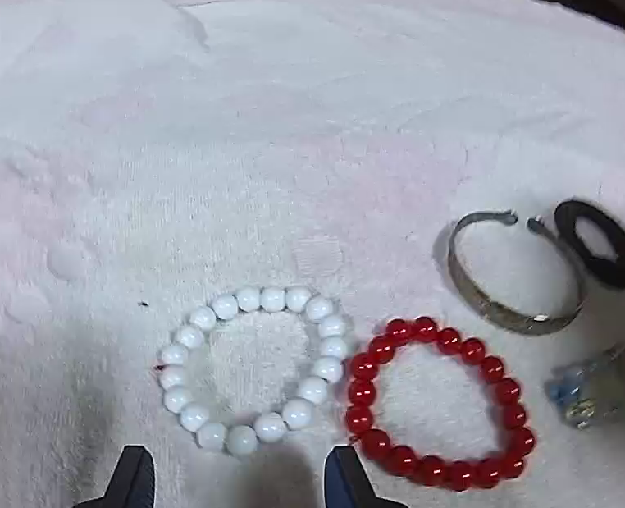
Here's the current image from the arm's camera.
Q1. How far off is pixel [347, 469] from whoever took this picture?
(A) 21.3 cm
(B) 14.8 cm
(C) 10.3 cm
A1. C

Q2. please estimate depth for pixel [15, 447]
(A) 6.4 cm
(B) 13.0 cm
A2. B

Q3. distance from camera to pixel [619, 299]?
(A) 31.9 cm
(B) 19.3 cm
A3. B

